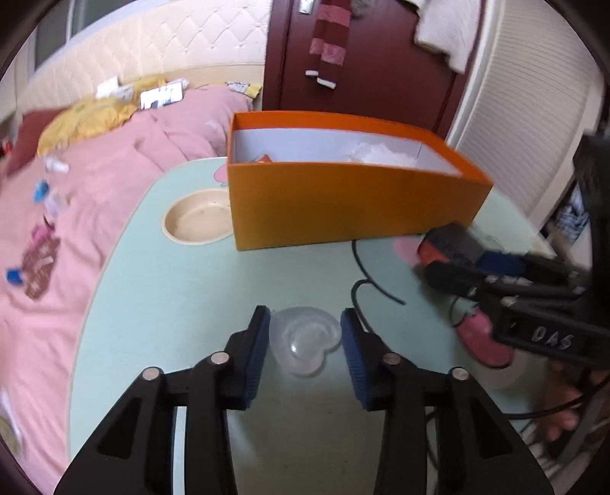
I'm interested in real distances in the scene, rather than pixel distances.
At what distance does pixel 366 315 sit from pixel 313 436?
0.260ft

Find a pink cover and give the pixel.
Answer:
[76,209]

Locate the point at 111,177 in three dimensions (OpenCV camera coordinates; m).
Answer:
(-0.340, -0.138, 0.297)

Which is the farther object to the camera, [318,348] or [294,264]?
[294,264]

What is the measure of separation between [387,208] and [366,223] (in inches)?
0.76

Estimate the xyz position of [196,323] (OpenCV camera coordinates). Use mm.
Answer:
(-62, 40, 124)

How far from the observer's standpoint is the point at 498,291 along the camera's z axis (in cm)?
8.8

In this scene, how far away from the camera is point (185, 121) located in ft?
1.442

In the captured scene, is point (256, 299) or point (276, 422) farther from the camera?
point (256, 299)

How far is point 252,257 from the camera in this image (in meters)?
0.162

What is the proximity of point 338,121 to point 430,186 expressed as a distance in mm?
129

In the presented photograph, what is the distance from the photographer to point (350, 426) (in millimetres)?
93

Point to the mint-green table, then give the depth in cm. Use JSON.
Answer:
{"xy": [171, 304], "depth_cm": 12.9}

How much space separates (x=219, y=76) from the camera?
2.177 feet

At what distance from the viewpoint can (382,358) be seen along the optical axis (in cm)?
7.6

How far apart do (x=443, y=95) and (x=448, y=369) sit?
1.062 m

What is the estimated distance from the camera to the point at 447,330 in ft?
0.440

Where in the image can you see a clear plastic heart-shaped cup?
(305,342)

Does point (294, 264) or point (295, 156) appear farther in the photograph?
point (295, 156)

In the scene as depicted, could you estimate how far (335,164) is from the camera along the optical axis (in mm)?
125

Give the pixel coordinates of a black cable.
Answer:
(370, 278)
